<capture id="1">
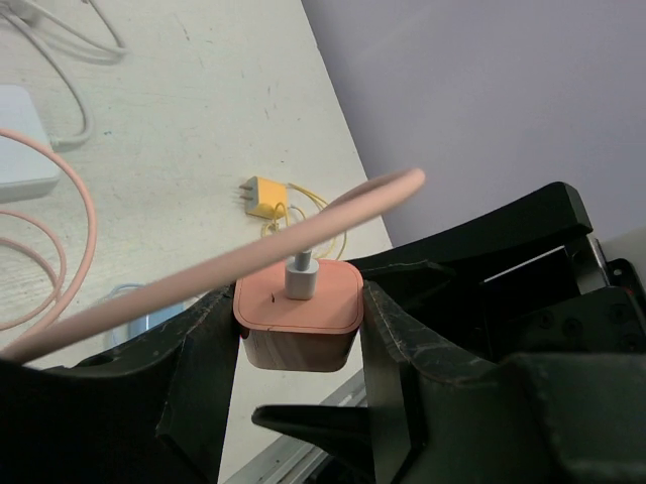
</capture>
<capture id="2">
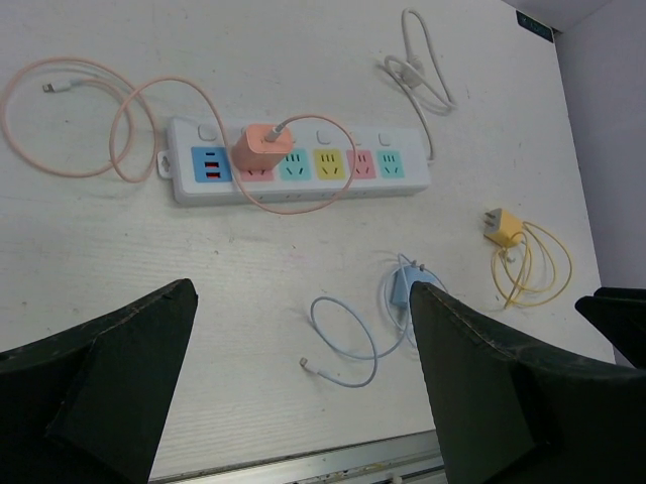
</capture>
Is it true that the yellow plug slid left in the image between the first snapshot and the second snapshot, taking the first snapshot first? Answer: No.
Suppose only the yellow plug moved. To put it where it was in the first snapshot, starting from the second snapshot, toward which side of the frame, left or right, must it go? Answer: Left.
